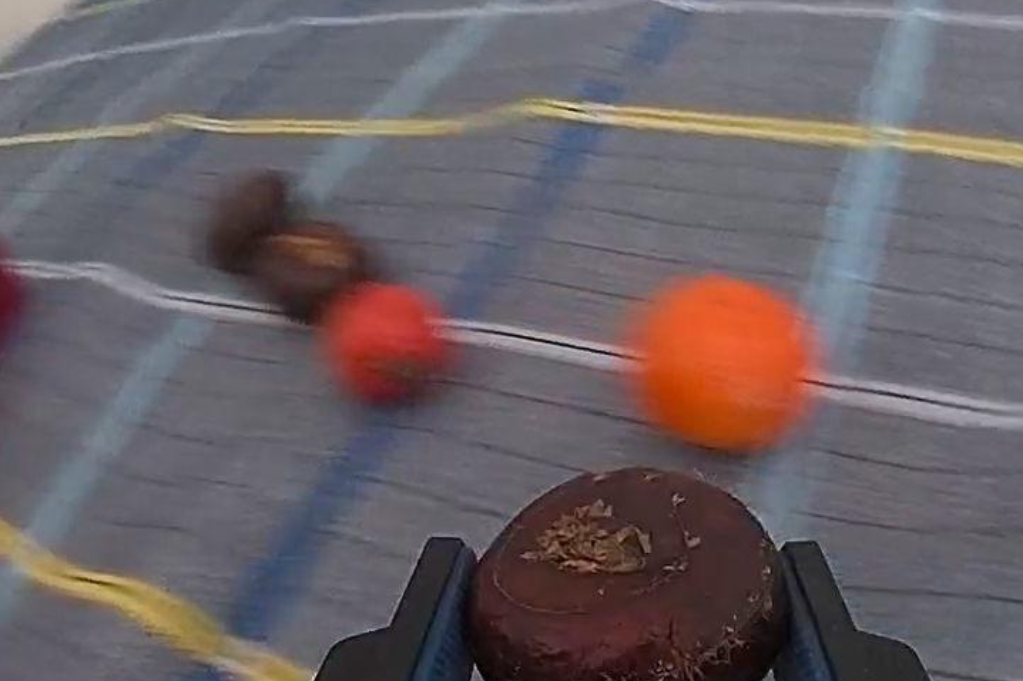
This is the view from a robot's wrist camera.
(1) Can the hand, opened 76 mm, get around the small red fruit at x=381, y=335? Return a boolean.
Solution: True
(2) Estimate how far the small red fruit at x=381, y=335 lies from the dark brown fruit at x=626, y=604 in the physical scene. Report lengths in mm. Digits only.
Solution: 137
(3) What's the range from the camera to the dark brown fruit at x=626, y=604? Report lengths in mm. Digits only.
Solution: 100
